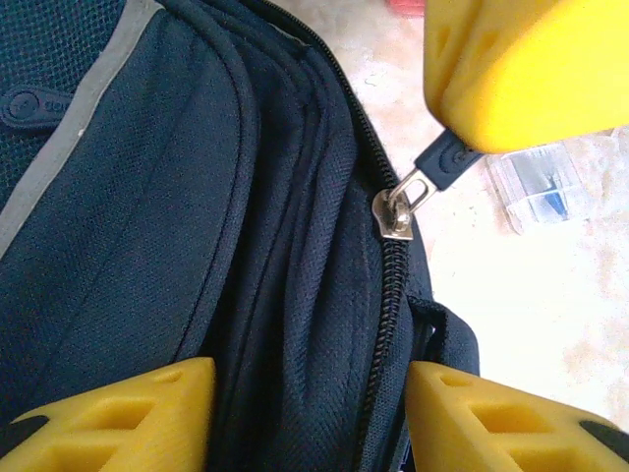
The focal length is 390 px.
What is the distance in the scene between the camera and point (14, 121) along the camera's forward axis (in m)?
0.103

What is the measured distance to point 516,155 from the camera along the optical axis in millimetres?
222

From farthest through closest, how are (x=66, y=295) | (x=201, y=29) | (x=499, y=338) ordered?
(x=499, y=338)
(x=201, y=29)
(x=66, y=295)

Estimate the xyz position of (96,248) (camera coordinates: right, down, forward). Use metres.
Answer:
(-0.054, 0.002, 0.098)

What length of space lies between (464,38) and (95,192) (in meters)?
0.093

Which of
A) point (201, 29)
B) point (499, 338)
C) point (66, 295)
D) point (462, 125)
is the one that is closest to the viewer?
point (462, 125)

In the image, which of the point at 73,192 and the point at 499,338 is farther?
the point at 499,338

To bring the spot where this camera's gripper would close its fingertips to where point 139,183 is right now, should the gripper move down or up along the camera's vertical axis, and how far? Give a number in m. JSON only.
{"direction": "up", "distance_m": 0.049}

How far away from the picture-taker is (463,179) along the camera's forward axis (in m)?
0.223

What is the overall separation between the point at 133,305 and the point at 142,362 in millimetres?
14

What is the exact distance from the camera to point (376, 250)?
92 millimetres

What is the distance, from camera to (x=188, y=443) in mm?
74

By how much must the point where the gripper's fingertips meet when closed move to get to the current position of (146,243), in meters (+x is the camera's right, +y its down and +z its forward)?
(-0.043, -0.033, 0.007)

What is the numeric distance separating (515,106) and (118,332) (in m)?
0.099

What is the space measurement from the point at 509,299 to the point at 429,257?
0.049 m

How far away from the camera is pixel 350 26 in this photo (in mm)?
240

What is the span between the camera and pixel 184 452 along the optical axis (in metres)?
0.073

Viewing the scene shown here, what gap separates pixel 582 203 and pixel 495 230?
60mm

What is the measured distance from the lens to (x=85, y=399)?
7.0cm

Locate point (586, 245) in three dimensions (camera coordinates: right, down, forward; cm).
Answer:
(16.4, 0.4, 22.5)

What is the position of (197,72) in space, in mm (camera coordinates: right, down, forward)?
(-33, -50, 115)

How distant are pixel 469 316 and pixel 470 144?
0.147 meters

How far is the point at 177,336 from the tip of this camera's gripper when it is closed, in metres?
0.035

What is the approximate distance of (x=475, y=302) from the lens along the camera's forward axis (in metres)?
0.204

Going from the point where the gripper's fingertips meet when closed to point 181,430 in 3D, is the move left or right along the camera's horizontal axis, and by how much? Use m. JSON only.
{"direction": "left", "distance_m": 0.024}

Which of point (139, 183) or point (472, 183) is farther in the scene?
point (472, 183)

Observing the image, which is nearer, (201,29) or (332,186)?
(332,186)
